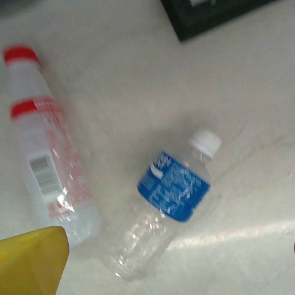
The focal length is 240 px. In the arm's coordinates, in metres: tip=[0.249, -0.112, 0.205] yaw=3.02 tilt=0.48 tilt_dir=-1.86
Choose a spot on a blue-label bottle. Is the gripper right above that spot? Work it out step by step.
Blue-label bottle: at (170, 196)
Going straight down, the gripper lands at: (167, 190)
Offset right in the picture ≈ 0.003 m
Offset up in the picture ≈ -0.007 m
Picture right, in the arm's axes = (cos(yaw), sin(yaw)) = (cos(3.02), sin(3.02)) = (-0.993, 0.121)
Picture up, in the arm's axes = (-sin(yaw), cos(yaw)) = (-0.121, -0.993)
Move = offset right × picture right + offset up × picture up = 0.003 × (-0.993, 0.121) + (-0.007) × (-0.121, -0.993) = (-0.002, 0.007) m
Goal = tip + move = (0.249, -0.112) + (-0.002, 0.007) = (0.247, -0.105) m
Length of the move = √((-0.002)² + 0.007²) = 0.007 m
Lined up (within 0.02 m)? 0.007 < 0.02, so yes
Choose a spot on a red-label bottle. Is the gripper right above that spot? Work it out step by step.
Red-label bottle: at (47, 166)
Going straight down, the gripper lands at: (167, 190)
Offset right in the picture ≈ -0.109 m
Offset up in the picture ≈ 0.021 m
Picture right, in the arm's axes = (cos(yaw), sin(yaw)) = (cos(3.02), sin(3.02)) = (-0.993, 0.121)
Picture up, in the arm's axes = (-sin(yaw), cos(yaw)) = (-0.121, -0.993)
Move = offset right × picture right + offset up × picture up = -0.109 × (-0.993, 0.121) + 0.021 × (-0.121, -0.993) = (0.106, -0.034) m
Goal = tip + move = (0.249, -0.112) + (0.106, -0.034) = (0.355, -0.146) m
Length of the move = √(0.106² + (-0.034)²) = 0.111 m
Lined up (within 0.02 m)? 0.111 ≥ 0.02, so no
